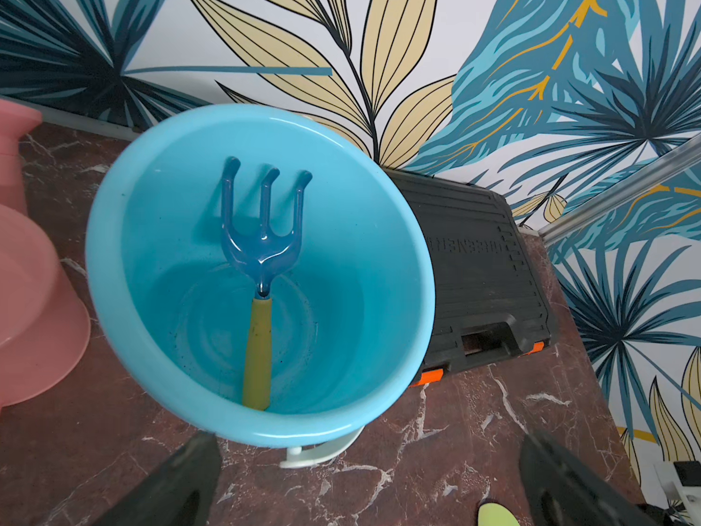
Operator: Relative to the blue fork-rake @ (262, 236), how far back does the point at (339, 37) sit (inches)? Answer in a sentence.
Robot: The point at (339, 37) is 2 inches farther back.
Operator: Estimate the camera's range to the point at (495, 106). In inches, please. Tell me briefly.
Robot: Depth: 18 inches.
Operator: Can you tell if the blue bucket @ (359, 255) is closer to the camera than the point at (303, 452)?
Robot: no
